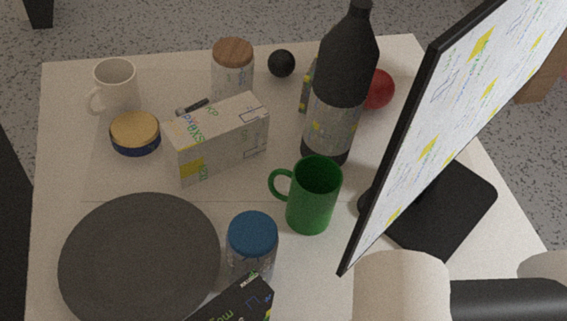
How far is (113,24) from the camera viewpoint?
2039 millimetres

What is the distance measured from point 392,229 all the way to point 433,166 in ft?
0.643

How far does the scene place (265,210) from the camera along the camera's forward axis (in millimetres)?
812

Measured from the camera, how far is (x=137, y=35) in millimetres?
2012

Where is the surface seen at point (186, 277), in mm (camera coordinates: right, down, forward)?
(-139, 169, 719)

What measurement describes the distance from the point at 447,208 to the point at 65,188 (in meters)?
0.629

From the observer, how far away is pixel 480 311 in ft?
1.430

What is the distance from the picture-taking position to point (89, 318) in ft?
2.160

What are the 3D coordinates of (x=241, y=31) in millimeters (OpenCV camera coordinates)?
(-178, -543, 2093)

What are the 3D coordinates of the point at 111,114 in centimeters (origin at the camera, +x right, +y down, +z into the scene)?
(-30.7, -8.2, 89.2)

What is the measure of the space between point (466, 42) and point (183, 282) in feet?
1.685

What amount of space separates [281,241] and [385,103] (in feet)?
1.140

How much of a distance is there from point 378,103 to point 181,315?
52.1 cm

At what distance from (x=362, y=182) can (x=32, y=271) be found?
53.3 centimetres

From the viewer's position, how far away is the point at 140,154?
84.2 cm

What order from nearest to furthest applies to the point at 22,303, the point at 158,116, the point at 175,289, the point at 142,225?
1. the point at 175,289
2. the point at 142,225
3. the point at 158,116
4. the point at 22,303

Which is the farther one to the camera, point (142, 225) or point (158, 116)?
point (158, 116)

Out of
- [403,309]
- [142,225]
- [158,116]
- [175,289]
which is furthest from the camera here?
[158,116]

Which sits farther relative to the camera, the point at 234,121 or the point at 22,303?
the point at 22,303

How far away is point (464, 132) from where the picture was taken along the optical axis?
0.658 m

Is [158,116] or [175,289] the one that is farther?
[158,116]

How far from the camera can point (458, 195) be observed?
2.806 feet

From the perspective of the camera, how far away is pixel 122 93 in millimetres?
855
